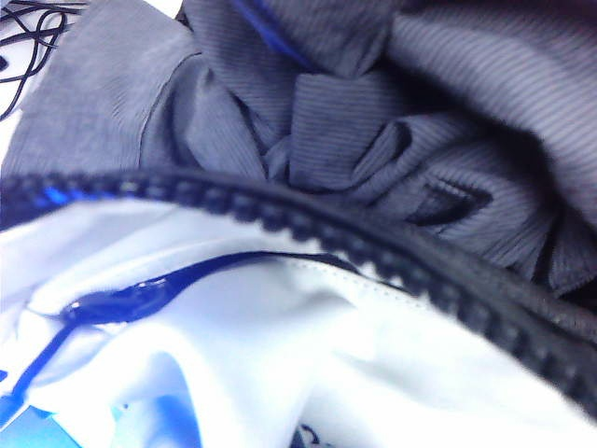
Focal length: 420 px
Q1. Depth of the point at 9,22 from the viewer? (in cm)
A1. 48.3 cm from the camera.

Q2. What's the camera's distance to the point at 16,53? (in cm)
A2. About 47.9 cm from the camera.

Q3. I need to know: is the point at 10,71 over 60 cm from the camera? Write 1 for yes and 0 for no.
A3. 0

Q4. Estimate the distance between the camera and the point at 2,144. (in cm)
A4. Maybe 43.3 cm.

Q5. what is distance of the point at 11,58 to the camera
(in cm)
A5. Roughly 47.7 cm.

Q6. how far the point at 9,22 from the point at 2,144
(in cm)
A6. approx 16.0 cm

